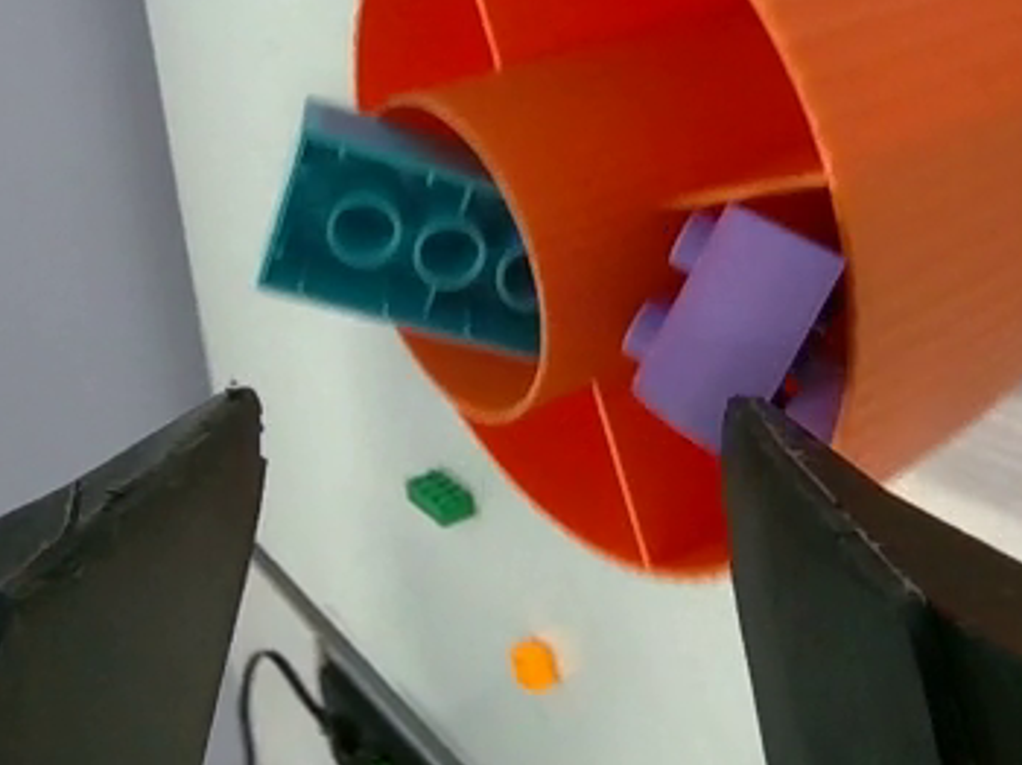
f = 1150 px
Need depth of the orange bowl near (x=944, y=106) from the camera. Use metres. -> 0.174 m
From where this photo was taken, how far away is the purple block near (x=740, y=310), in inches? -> 6.3 in
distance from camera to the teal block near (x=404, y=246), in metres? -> 0.209 m
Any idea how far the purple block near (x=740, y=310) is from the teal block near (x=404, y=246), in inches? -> 2.8 in
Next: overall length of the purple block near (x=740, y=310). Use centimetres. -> 3.2 cm
